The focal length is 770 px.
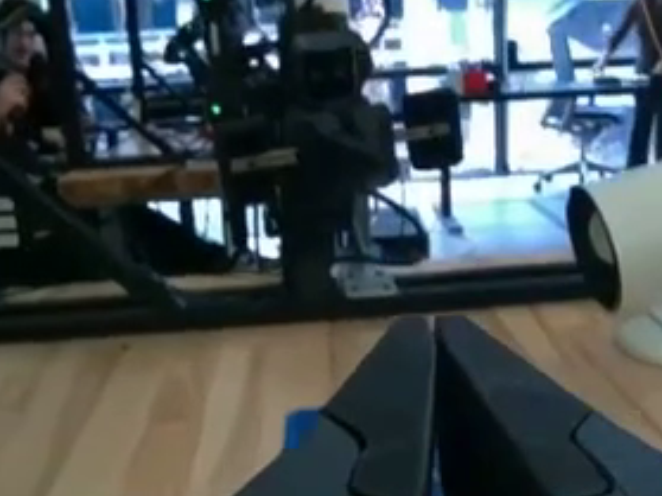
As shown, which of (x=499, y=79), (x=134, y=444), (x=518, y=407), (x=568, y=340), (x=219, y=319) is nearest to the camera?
(x=518, y=407)

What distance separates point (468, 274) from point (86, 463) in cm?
43.8

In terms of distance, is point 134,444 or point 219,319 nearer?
point 134,444

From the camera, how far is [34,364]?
0.695 m

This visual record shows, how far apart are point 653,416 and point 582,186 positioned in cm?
18.7

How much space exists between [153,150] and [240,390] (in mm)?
1393

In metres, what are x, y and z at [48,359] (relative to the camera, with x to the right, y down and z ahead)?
(-0.248, 0.098, 0.699)

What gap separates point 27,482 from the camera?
50.4 centimetres

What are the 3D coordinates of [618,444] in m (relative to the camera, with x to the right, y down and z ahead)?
(0.026, 0.017, 0.068)

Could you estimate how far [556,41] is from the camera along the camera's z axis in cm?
419.7

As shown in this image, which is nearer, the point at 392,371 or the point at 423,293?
the point at 392,371

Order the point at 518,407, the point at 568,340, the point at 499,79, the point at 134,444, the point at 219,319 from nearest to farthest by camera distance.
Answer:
the point at 518,407 < the point at 134,444 < the point at 568,340 < the point at 219,319 < the point at 499,79

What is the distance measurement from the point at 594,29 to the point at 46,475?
4.248 m

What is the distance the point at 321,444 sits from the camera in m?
0.069

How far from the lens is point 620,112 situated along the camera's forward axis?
414.3cm

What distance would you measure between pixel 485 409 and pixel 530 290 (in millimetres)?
710

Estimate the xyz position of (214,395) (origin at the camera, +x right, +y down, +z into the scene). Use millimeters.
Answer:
(-89, 114, 613)

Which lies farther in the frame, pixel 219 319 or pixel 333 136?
pixel 219 319

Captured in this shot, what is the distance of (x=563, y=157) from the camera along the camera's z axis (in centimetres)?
424.6

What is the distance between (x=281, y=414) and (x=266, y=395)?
0.036m

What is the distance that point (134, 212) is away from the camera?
5.757 ft

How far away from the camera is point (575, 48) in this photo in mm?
4206

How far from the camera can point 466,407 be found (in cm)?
8.6
